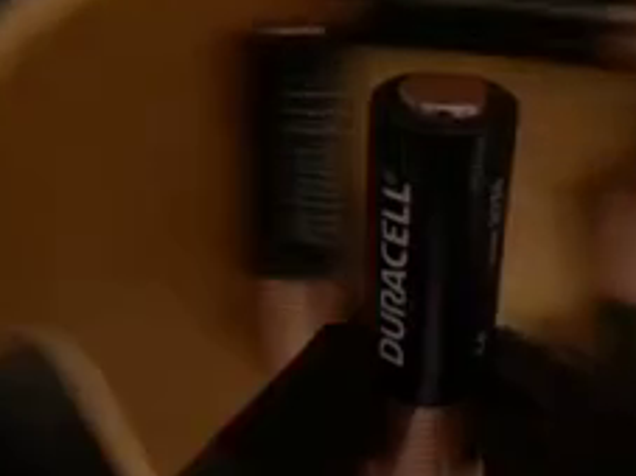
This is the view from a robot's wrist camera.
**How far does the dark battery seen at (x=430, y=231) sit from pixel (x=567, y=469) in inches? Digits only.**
1

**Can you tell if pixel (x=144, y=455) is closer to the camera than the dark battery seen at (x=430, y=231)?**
No

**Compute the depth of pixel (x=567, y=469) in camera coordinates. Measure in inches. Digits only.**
3

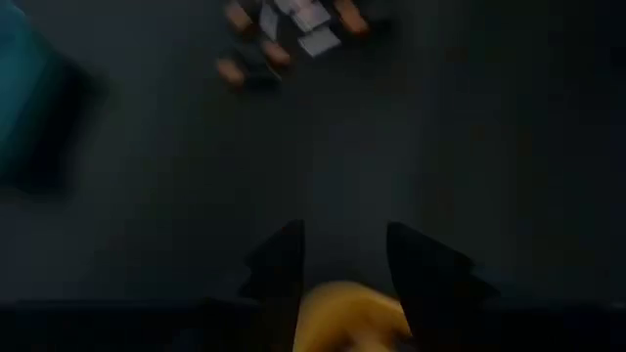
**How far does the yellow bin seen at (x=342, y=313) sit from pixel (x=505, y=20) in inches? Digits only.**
12

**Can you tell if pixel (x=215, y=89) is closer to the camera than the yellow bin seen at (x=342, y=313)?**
No

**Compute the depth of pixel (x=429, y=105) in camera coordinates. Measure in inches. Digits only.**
11

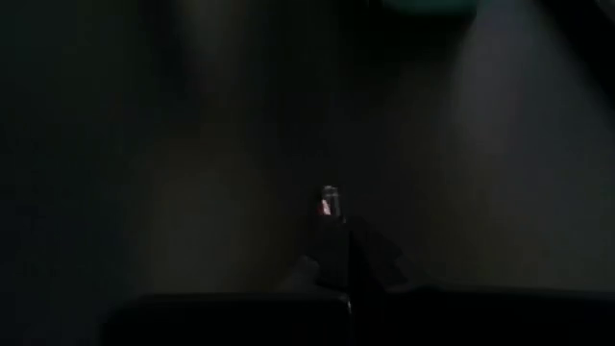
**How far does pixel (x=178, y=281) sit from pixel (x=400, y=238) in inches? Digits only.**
3

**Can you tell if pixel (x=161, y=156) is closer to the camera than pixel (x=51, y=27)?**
Yes

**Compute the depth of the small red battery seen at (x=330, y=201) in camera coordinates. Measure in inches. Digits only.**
5

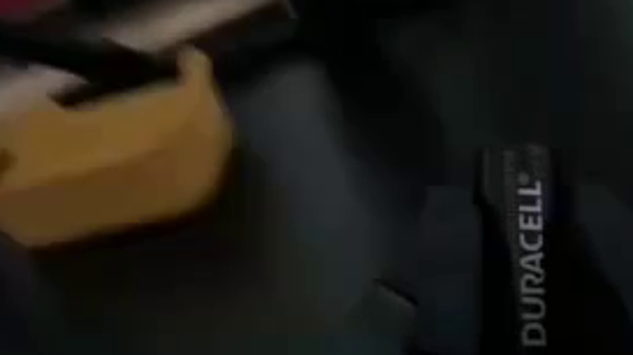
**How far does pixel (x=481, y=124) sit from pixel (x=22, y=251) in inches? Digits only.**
12

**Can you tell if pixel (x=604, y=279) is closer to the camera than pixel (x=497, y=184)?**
Yes

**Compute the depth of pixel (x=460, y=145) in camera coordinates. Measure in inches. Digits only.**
17

